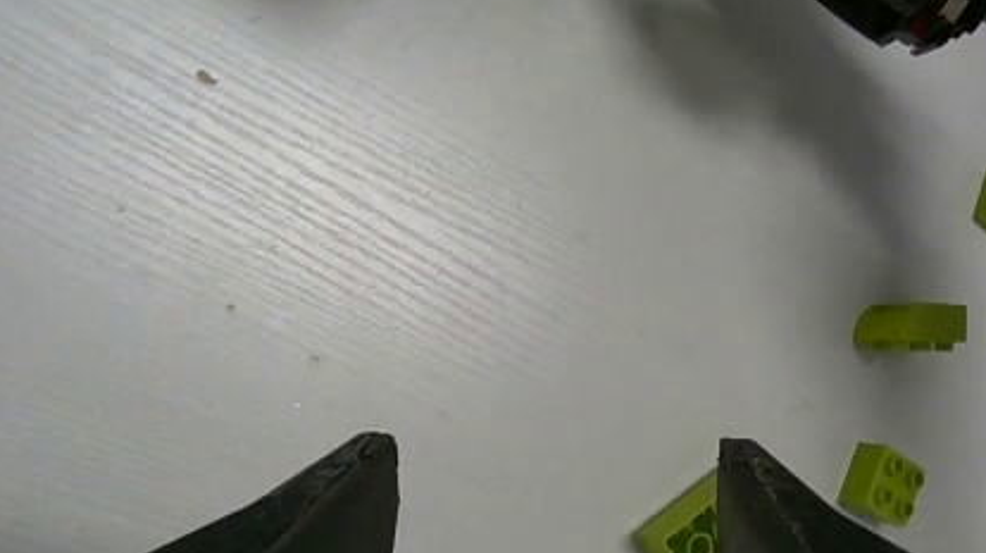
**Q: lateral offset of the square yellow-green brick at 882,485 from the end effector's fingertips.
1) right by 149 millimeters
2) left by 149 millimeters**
1

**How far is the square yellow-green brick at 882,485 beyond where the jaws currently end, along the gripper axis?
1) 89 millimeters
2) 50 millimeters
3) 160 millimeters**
3

